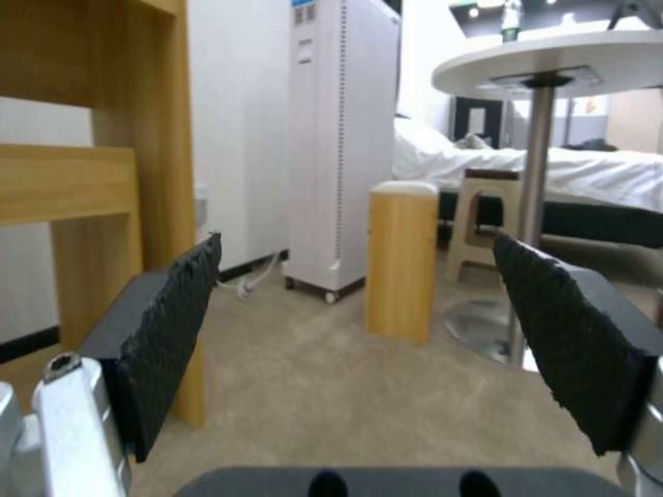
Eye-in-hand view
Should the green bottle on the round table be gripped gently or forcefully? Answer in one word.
Gently

Could you figure out which of the surface at (375, 91) and the surface at (383, 451) is farther away?
surface at (375, 91)

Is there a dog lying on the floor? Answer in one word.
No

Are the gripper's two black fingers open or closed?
The gripper's fingers are open.

